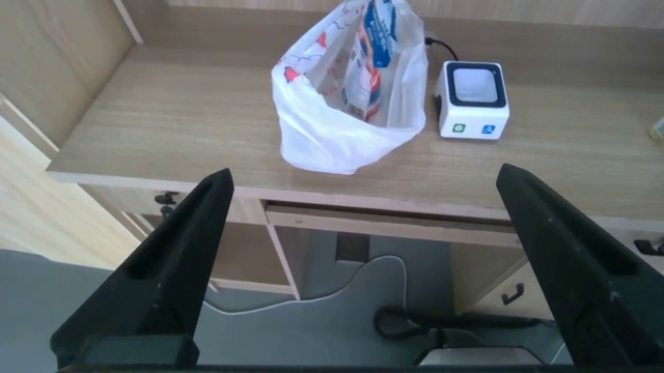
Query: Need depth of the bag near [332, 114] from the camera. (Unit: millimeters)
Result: 416 mm
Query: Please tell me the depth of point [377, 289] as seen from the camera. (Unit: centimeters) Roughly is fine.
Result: 109 cm
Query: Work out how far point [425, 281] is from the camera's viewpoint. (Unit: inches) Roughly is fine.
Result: 43 in
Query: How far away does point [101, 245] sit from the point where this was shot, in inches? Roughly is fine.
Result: 34 in
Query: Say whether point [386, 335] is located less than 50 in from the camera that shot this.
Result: Yes
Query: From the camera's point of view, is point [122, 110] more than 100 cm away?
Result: No
